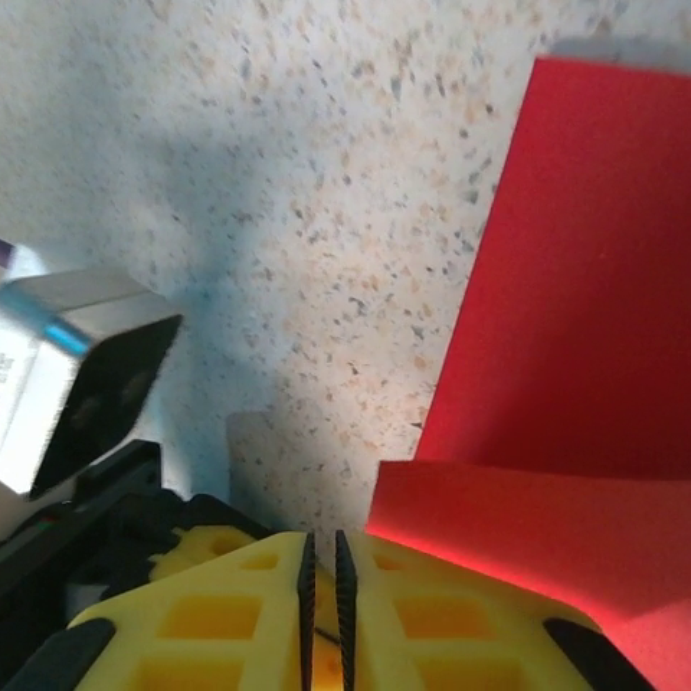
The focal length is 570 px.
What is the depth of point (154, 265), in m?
0.209
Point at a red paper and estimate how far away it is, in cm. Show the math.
Pixel: (613, 344)
Edges: (594, 475), (631, 70)
Span in the image = √((631 - 594)² + (475 - 70)²) = 407 px
Real span ≈ 6.2 cm
Distance = focal length × real span / span in the image = 570 × 6.2 / 407 = 8.7 cm
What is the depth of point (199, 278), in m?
0.185
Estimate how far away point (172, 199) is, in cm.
19.1
